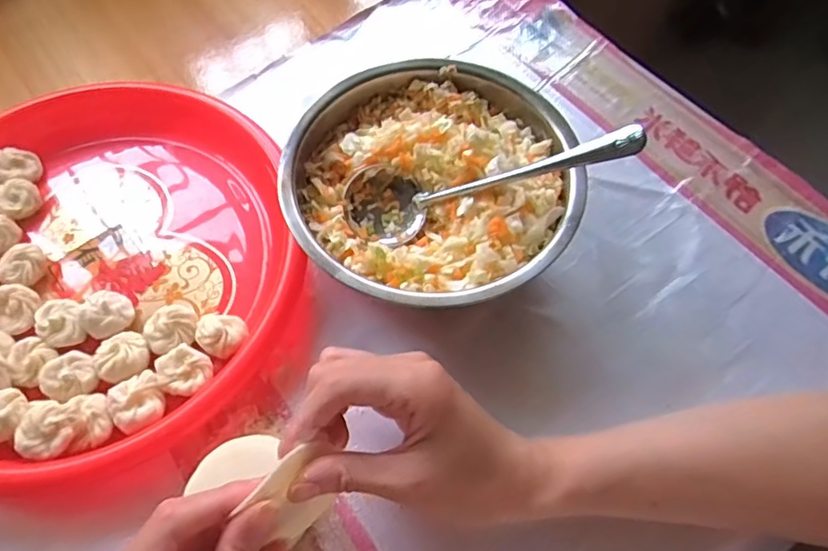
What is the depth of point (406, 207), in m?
0.32
